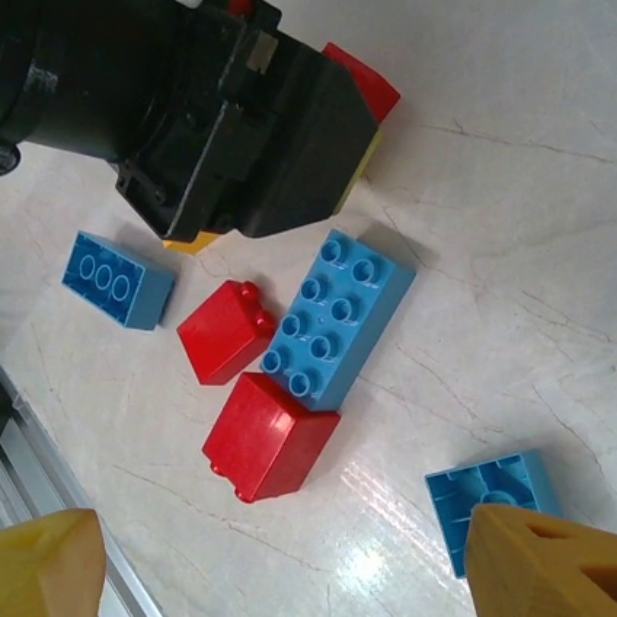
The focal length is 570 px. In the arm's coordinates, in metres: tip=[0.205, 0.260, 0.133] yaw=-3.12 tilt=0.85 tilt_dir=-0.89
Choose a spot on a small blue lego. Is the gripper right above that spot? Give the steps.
Small blue lego: at (482, 492)
Going straight down, the gripper lands at: (475, 482)
Error right in the picture ≈ 0.000 m
Error up in the picture ≈ -0.004 m
Picture right, in the arm's axes = (cos(yaw), sin(yaw)) = (cos(-3.12), sin(-3.12)) = (-1.000, -0.022)
Picture up, in the arm's axes = (-sin(yaw), cos(yaw)) = (0.022, -1.000)
Move = error right · picture right + error up · picture up = 0.000 · (-1.000, -0.022) + (-0.004) · (0.022, -1.000) = (0.000, 0.004) m
Target = tip + move = (0.205, 0.260) + (0.000, 0.004) = (0.205, 0.264) m
Distance to move = √(0.000² + 0.004²) = 0.004 m
Lined up (within 0.02 m)? 0.004 < 0.02, so yes
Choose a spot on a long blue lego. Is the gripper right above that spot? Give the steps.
Long blue lego: at (335, 319)
Going straight down, the gripper lands at: (475, 482)
Error right in the picture ≈ -0.045 m
Error up in the picture ≈ 0.056 m
Picture right, in the arm's axes = (cos(yaw), sin(yaw)) = (cos(-3.12), sin(-3.12)) = (-1.000, -0.022)
Picture up, in the arm's axes = (-sin(yaw), cos(yaw)) = (0.022, -1.000)
Move = error right · picture right + error up · picture up = -0.045 · (-1.000, -0.022) + 0.056 · (0.022, -1.000) = (0.046, -0.055) m
Target = tip + move = (0.205, 0.260) + (0.046, -0.055) = (0.251, 0.205) m
Distance to move = √(0.046² + (-0.055)²) = 0.072 m
Lined up (within 0.02 m)? 0.072 ≥ 0.02, so no
